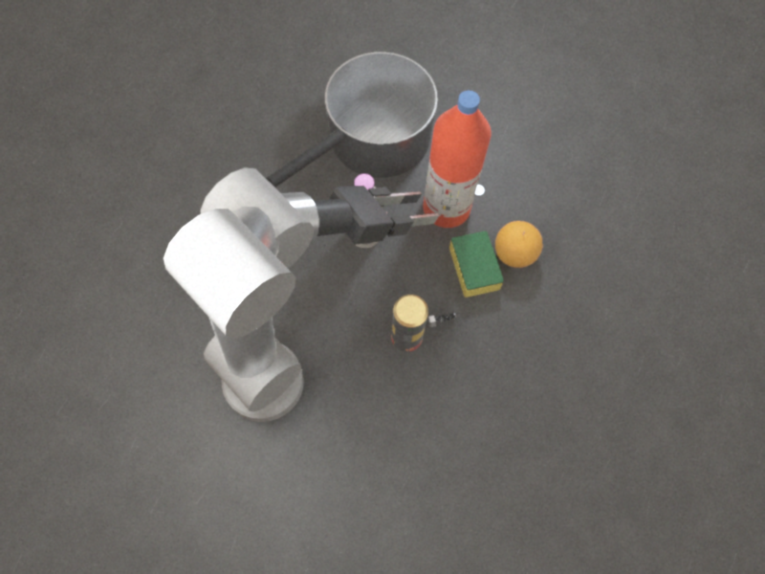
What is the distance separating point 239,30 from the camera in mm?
1410

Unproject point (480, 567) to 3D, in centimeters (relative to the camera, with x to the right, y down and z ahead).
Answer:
(14.7, 42.1, 102.1)

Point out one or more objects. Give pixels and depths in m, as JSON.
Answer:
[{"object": "can", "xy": [408, 322], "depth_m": 1.027}, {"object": "sponge", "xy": [475, 264], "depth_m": 1.172}]

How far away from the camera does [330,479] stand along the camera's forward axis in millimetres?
1067

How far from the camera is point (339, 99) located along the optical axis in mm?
1303

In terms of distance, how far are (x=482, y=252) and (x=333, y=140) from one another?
322mm

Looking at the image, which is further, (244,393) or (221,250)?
(244,393)

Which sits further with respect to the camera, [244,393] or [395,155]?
[395,155]

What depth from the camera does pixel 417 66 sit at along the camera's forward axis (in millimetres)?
1242

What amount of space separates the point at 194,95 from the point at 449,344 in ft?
2.321

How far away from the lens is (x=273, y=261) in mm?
729

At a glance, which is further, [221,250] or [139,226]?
[139,226]

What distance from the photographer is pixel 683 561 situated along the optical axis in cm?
102.9

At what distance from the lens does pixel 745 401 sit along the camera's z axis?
1125mm

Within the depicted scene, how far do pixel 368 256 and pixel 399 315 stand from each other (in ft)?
0.703

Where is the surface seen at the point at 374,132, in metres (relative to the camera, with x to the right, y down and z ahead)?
(-0.016, -0.298, 1.313)

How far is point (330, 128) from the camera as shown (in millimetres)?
1240

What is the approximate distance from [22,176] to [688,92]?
4.270 feet
